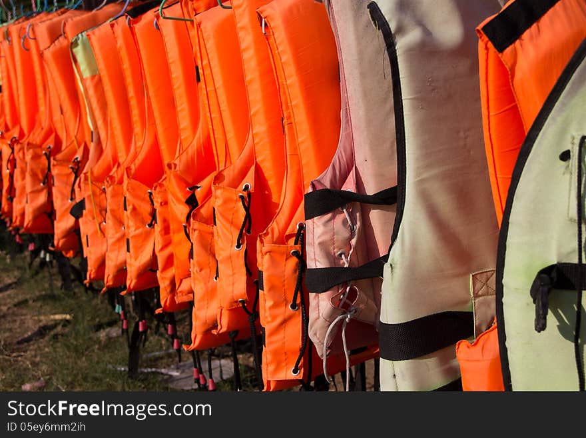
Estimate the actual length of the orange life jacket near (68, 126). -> 0.60 m
